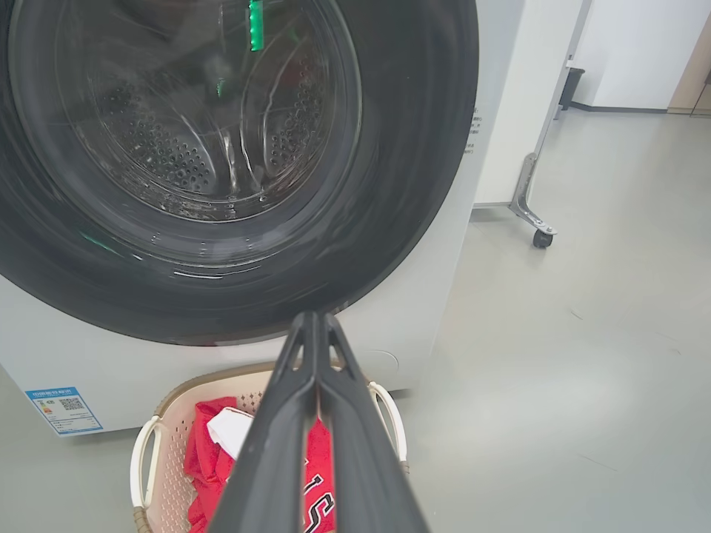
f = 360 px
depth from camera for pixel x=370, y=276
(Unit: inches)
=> 15.9 inches
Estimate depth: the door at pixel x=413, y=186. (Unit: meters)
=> 0.356 meters
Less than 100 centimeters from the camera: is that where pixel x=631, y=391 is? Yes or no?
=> yes
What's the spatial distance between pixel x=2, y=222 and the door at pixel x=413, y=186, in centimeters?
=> 37.7 centimeters
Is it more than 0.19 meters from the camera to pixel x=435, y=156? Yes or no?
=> yes
